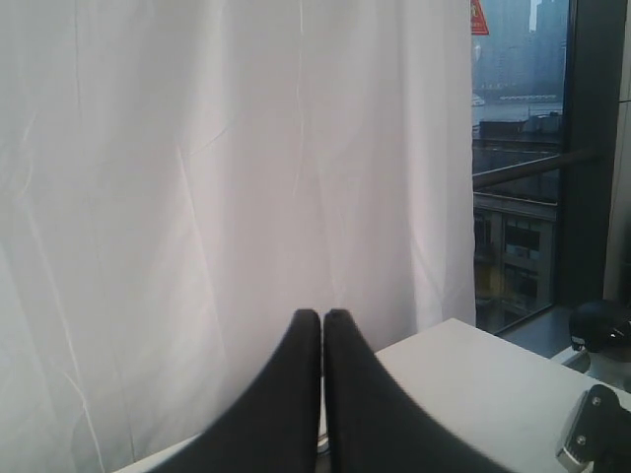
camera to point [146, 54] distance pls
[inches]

I'd say 26.9 in.

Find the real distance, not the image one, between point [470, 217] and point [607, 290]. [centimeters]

144.0 cm or so.

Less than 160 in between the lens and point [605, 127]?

Yes

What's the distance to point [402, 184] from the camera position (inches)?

I'd say 39.4 in.

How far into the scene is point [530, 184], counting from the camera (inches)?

About 91.2 in from the camera.

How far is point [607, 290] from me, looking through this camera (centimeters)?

The depth is 215.1 cm.

